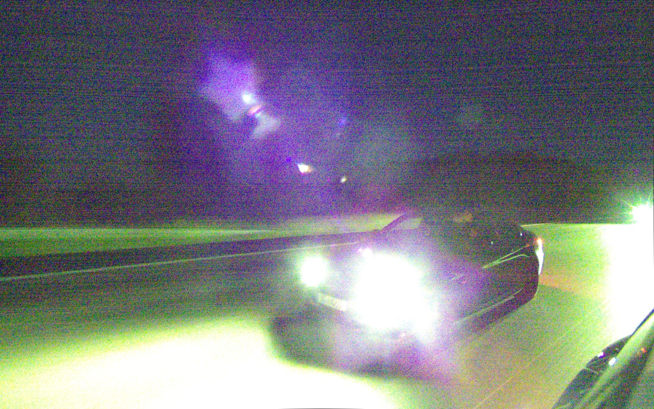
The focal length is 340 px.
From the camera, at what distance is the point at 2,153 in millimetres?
18474

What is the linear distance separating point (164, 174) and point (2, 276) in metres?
19.8

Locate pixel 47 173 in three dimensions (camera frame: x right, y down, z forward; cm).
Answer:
(-1697, -159, 2086)

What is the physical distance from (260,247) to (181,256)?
2561 millimetres

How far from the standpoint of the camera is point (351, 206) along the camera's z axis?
3597 centimetres

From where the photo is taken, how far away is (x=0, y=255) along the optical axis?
8983 millimetres

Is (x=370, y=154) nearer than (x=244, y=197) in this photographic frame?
No

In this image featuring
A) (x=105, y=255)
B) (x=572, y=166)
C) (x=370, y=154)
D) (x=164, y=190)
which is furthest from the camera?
(x=572, y=166)

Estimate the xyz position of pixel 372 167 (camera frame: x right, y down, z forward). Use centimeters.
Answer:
(677, -438, 4593)

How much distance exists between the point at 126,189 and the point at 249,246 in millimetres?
26858

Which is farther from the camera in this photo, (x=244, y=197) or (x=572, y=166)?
(x=572, y=166)

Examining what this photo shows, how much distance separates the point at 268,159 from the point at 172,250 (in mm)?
27696

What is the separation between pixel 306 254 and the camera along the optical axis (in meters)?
9.66

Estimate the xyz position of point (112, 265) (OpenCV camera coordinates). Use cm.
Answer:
(-489, 145, 787)

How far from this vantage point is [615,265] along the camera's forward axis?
8173 mm

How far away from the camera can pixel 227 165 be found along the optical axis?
29.1m

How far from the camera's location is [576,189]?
72.3 m

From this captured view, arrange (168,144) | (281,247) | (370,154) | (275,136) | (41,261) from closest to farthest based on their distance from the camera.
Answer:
1. (41,261)
2. (281,247)
3. (168,144)
4. (275,136)
5. (370,154)

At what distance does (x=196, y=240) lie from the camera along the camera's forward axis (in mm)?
12413

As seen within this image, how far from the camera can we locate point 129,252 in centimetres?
983

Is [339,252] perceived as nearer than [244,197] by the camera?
Yes

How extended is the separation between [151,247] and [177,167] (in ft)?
59.6

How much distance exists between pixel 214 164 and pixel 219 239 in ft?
54.4
